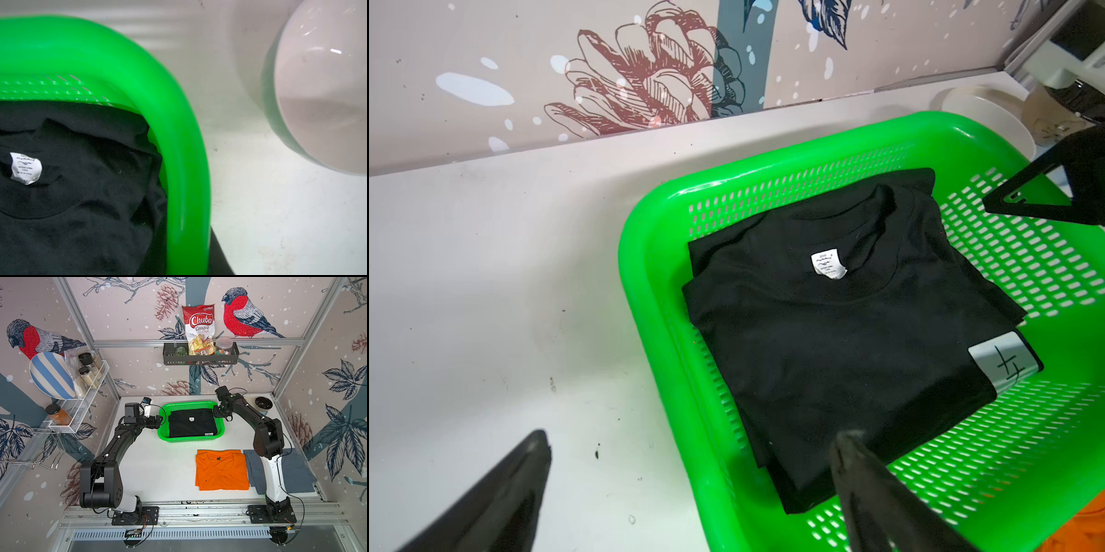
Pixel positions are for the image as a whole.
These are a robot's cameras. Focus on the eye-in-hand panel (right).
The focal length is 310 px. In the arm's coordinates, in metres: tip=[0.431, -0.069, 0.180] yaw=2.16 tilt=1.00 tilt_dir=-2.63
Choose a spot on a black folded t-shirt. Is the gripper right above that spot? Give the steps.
Black folded t-shirt: at (831, 344)
Spot straight below the gripper: (679, 453)
Offset right in the image ≈ 0.127 m
Offset up in the image ≈ 0.075 m
Image right, in the arm's axes = (cos(yaw), sin(yaw)) = (cos(2.16), sin(2.16)) = (-0.556, 0.831)
Image up, in the arm's axes = (-sin(yaw), cos(yaw)) = (-0.831, -0.556)
Move = offset right · image right + offset up · image up = 0.127 · (-0.556, 0.831) + 0.075 · (-0.831, -0.556) = (-0.133, 0.064) m
Target = tip + move = (0.431, -0.069) + (-0.133, 0.064) = (0.298, -0.005) m
Distance to move = √((-0.133)² + 0.064²) = 0.148 m
Lined up (within 0.02 m)? 0.148 ≥ 0.02, so no
